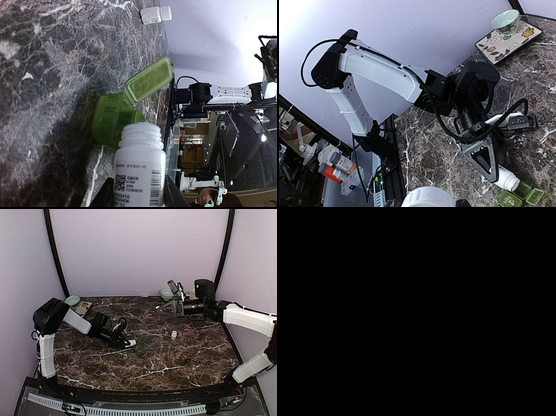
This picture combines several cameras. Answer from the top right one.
Where along the depth axis is the pill box at column 516, row 201, counting from the camera? Report lengths in cm. A rough figure will do. Approx. 26 cm
Tell me if the surface at column 461, row 3 is nearer to the camera than 130 cm. Return a boolean. True
At what distance from the camera does the surface at column 331, row 195 appear? Report lengths in cm. A rough figure will do. Approx. 74 cm
I wonder if the surface at column 324, row 156 is further away from the camera than the surface at column 324, row 14. Return a boolean. True
Estimate the camera's range to the surface at column 379, row 55. Report lengths in cm. A rough figure will do. Approx. 38 cm
For this image, determine the depth of the surface at column 458, row 91. Report lengths in cm. A rough figure will do. Approx. 37 cm
